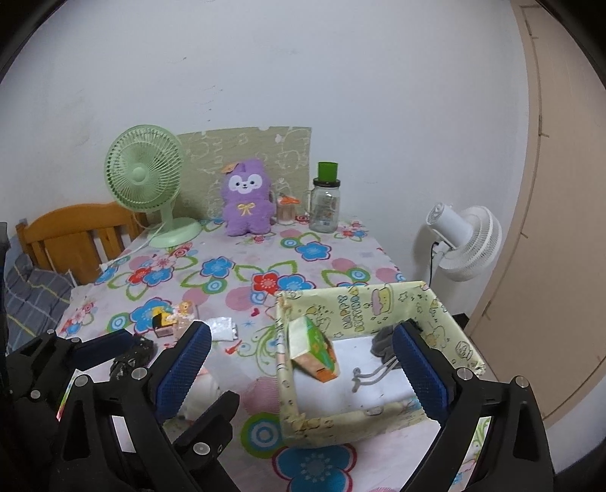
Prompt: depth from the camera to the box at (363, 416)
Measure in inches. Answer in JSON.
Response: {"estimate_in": 5.4}

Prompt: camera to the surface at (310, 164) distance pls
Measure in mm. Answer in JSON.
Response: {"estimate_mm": 674}

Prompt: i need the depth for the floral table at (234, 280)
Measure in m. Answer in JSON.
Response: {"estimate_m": 0.439}

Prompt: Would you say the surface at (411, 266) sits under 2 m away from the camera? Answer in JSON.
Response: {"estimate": true}

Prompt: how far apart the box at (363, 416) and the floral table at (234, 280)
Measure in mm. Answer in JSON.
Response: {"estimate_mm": 356}

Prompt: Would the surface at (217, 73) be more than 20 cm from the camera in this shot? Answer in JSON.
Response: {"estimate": true}

